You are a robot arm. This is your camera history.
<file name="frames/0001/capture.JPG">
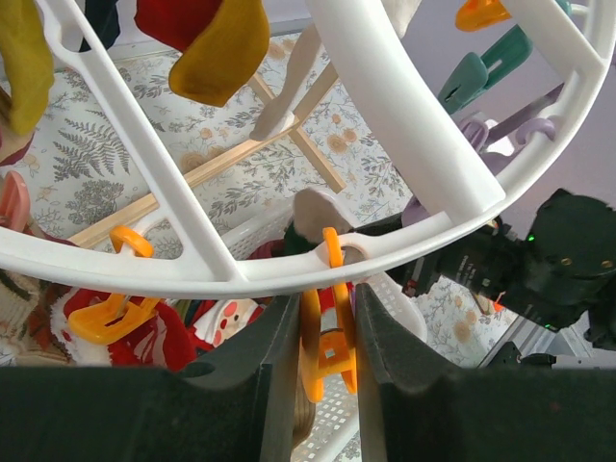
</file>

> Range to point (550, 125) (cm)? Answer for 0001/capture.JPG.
13.9 cm
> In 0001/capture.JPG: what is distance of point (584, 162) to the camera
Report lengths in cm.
72.2 cm
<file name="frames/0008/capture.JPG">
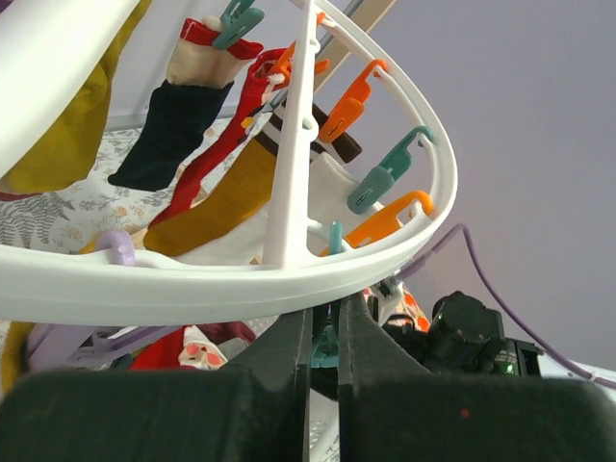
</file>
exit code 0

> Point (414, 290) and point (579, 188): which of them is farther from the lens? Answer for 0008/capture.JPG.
Point (414, 290)
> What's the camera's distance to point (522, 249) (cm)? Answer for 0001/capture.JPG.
29.5 cm
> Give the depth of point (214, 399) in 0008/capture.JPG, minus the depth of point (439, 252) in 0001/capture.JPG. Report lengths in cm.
-30.2 cm
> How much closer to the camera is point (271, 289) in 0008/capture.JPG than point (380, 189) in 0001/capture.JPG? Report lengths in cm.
64.7 cm
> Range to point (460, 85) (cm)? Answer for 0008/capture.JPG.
75.8 cm
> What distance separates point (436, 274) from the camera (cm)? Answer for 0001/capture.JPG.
35.4 cm
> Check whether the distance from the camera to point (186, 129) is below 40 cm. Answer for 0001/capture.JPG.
No
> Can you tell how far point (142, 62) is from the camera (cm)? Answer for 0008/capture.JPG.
62.0 cm
